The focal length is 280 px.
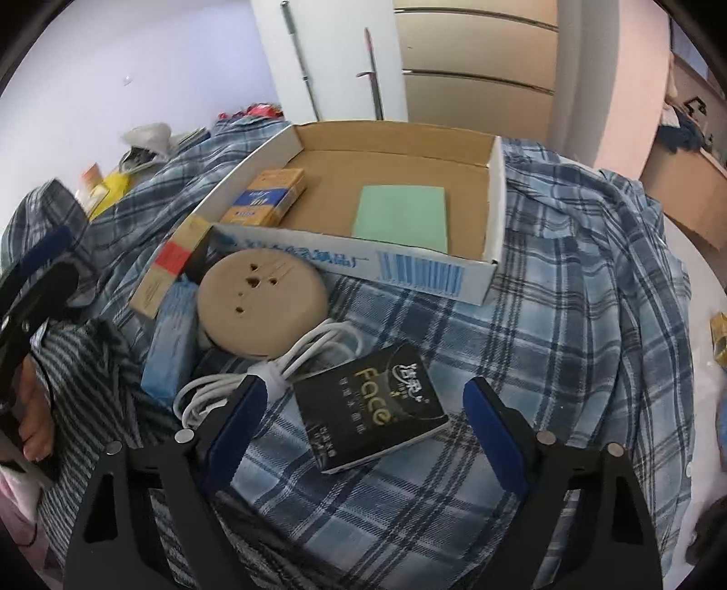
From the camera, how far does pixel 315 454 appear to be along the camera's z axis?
11.1cm

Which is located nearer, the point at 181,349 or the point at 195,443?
the point at 195,443

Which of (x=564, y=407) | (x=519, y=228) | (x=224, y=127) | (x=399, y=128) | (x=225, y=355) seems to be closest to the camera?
(x=564, y=407)

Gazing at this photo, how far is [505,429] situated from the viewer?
0.235 feet

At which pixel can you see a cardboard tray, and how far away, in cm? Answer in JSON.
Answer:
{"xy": [409, 267], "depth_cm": 15.6}

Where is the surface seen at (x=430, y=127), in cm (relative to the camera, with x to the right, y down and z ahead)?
(6.9, -17.9, 23.8)

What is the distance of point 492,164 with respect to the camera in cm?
21.9

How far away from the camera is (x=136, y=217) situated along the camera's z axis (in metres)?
0.264

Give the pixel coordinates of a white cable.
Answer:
(272, 376)

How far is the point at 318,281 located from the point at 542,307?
149 millimetres

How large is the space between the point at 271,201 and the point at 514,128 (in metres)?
0.938

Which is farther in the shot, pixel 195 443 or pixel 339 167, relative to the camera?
pixel 339 167

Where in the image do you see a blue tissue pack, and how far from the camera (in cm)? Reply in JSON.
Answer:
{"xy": [171, 345], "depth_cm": 13.2}

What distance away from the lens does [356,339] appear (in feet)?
0.520

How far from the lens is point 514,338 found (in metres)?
0.150

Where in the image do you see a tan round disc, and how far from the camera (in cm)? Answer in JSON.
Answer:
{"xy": [263, 308], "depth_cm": 15.3}

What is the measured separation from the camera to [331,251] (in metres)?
0.170

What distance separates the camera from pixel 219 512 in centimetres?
9.7

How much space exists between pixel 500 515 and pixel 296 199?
0.289 meters

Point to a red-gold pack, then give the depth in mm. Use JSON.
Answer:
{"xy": [171, 267], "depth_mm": 160}

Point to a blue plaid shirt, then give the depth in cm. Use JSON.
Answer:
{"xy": [568, 290], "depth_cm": 16.0}

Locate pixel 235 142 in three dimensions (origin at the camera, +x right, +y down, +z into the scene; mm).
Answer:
(-191, -243, 340)

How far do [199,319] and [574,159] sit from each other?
59.71 inches
